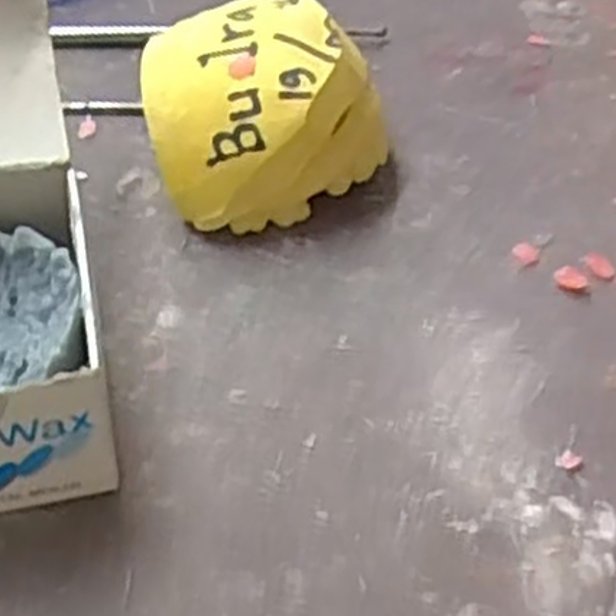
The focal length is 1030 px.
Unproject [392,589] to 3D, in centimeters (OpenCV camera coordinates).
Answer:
(1.5, 4.9, 18.2)

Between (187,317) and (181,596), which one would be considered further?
(187,317)

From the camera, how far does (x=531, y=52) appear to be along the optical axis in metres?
0.30

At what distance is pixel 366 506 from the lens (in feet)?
0.63

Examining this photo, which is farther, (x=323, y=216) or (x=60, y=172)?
(x=323, y=216)

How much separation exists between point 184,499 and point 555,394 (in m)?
0.08

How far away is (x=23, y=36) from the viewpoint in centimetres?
21.2

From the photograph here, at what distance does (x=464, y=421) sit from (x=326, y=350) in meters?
0.03

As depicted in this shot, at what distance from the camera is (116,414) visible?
0.666ft

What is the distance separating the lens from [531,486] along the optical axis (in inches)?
7.80

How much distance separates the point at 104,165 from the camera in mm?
253

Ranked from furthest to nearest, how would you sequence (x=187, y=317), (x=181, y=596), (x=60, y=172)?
(x=187, y=317) > (x=60, y=172) > (x=181, y=596)

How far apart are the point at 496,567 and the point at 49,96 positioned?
4.93 inches

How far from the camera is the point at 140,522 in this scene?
0.19 metres

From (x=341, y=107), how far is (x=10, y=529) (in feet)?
0.38

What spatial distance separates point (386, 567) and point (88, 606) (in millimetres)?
52

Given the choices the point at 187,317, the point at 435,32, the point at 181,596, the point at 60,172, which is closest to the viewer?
the point at 181,596

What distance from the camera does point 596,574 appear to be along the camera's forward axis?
187mm

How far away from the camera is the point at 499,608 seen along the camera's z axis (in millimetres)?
181

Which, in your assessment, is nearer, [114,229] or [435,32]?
[114,229]

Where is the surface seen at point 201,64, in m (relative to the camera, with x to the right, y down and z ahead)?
(-0.024, -0.055, 0.233)

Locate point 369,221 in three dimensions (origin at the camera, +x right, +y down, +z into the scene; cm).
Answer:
(1.5, -2.0, 24.6)

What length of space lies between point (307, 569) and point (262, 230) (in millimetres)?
86
